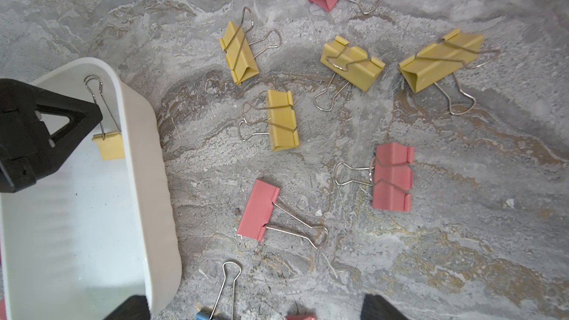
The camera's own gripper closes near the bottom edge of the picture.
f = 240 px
- What translation, sideways and vertical only, points the jaws at the yellow clip @ (346,60), in inches? No need to be exact. Tell me briefly.
- You'd go 3 inches right and 3 inches up.
- would 14 inches of forward travel leave the gripper short of the yellow clip @ (346,60)
- No
